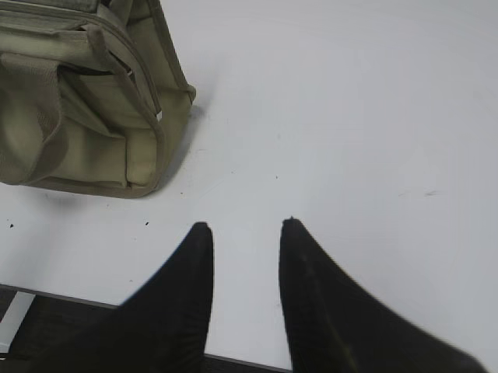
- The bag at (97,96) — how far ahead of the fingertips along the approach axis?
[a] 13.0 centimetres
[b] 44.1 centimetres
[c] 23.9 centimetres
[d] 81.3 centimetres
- [c]
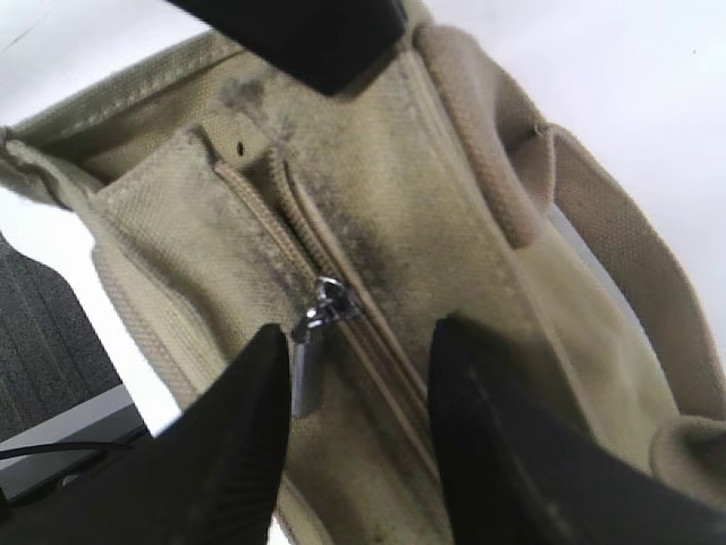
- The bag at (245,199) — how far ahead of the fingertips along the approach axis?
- 2.2 centimetres
